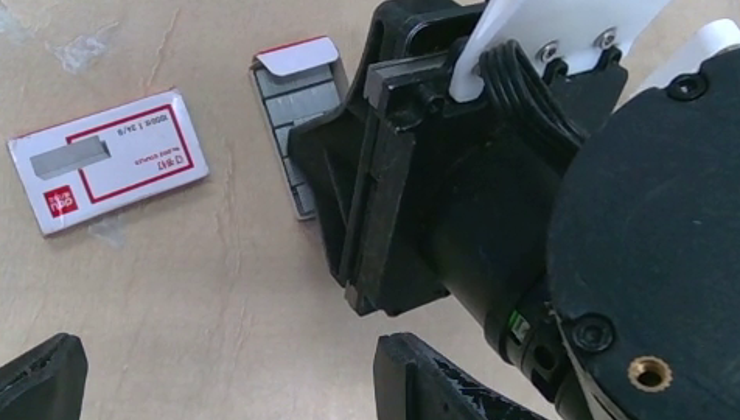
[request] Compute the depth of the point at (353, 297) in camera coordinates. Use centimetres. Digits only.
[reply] 21.7
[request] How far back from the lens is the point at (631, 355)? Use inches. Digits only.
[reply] 4.3
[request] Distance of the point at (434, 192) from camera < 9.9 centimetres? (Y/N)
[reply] N
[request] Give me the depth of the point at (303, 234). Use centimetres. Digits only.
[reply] 29.7
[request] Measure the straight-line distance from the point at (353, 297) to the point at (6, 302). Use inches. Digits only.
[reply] 5.3
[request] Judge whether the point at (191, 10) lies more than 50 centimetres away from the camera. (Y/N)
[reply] N
